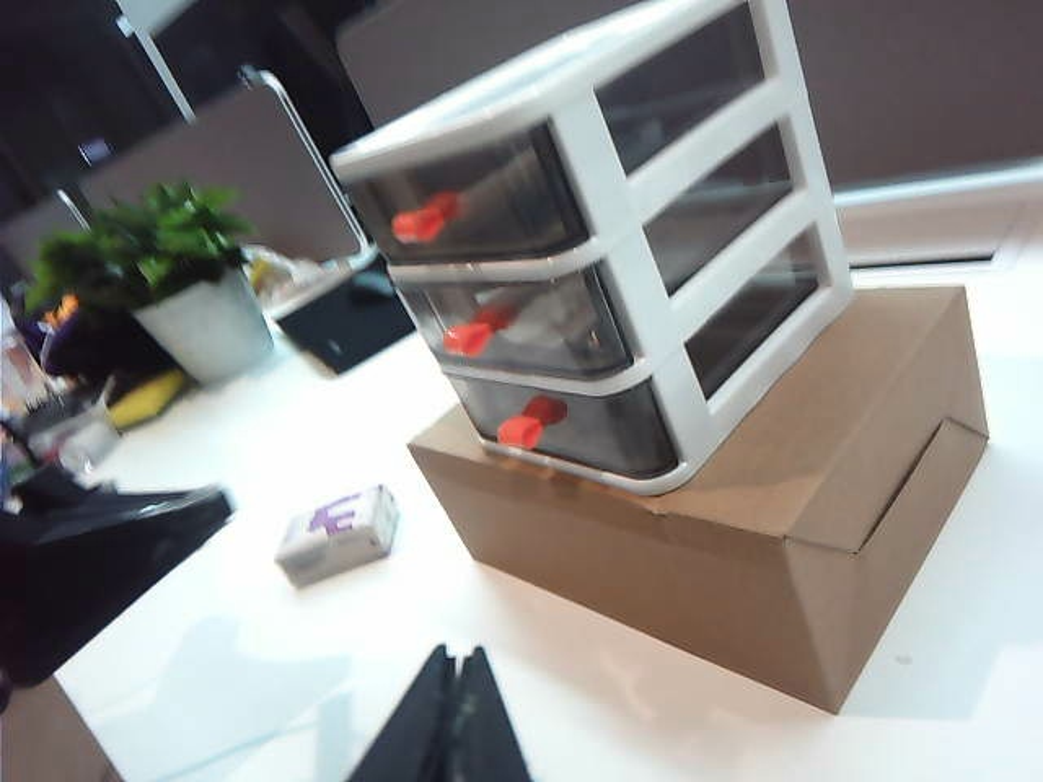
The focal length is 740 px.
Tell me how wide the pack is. 50 mm
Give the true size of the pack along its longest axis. 88 mm
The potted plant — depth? 924 mm
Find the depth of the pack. 494 mm
